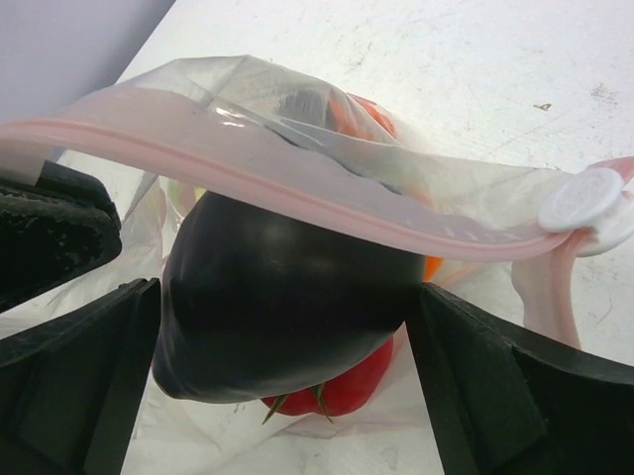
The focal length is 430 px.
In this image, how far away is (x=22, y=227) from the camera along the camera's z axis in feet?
0.22

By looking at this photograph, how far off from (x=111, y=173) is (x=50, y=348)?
42.1 centimetres

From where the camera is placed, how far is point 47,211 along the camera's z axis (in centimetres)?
7.0

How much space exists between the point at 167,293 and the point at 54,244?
0.07 meters

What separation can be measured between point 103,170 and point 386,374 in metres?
0.37

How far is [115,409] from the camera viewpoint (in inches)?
4.21

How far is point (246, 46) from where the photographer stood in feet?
1.51

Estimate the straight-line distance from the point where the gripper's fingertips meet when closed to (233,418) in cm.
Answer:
20.4

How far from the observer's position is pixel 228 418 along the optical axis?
0.31 metres

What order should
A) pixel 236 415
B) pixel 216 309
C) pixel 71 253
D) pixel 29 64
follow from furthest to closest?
pixel 29 64 > pixel 236 415 > pixel 216 309 > pixel 71 253

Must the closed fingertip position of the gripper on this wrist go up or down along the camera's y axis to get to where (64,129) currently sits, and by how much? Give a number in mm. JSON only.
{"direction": "up", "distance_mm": 35}

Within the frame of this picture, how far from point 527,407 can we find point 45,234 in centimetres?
8.9

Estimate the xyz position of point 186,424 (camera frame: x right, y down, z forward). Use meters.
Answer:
(-0.099, 0.142, 0.320)

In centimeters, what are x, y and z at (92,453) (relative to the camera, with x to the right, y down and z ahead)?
(-5.1, 4.9, 9.4)

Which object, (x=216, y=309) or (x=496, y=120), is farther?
(x=496, y=120)

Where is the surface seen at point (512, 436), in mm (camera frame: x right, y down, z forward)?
(36, 37, 82)

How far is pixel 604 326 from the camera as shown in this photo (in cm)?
26.7

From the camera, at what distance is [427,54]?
380mm

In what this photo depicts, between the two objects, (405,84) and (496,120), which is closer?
(496,120)

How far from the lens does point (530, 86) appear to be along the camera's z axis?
339 mm

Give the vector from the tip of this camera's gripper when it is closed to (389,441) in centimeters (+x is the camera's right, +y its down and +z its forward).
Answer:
(5.8, 11.3, 12.8)

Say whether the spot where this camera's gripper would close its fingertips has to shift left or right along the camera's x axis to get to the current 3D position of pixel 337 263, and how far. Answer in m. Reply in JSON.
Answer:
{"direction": "right", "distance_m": 0.018}

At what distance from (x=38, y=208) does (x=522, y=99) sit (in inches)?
13.86

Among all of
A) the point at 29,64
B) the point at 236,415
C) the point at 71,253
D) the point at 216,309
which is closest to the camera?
the point at 71,253

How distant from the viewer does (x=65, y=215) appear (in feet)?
0.24

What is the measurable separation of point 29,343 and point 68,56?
0.52 metres

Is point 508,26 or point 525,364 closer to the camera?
point 525,364
